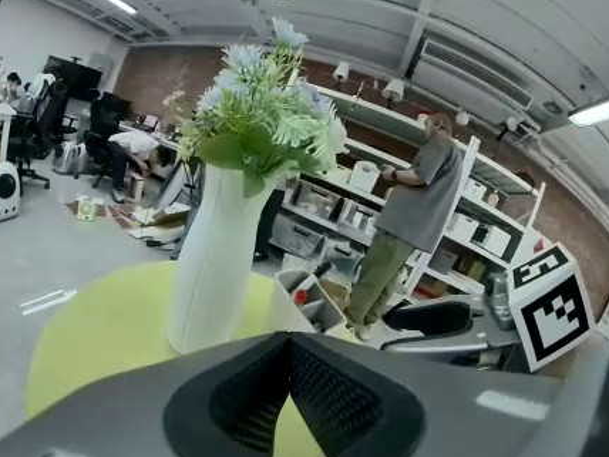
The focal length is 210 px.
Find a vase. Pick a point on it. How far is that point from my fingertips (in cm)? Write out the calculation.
Where the fingertips would meet: at (300, 331), depth ≈ 11.0 cm
Vase: at (218, 249), depth ≈ 20.9 cm
Forward = object depth - fingertip depth = 20.9 - 11.0 = 9.9 cm
Right of the fingertips ≈ -7.5 cm
Down from the fingertips ≈ -3.6 cm
Total distance = sqrt(forward^2 + right^2 + down^2) = sqrt(9.9^2 + (-7.5)^2 + (-3.6)^2) = 12.9 cm
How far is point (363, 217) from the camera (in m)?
1.985
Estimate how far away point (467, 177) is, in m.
1.652
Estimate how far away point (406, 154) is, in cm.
222.3
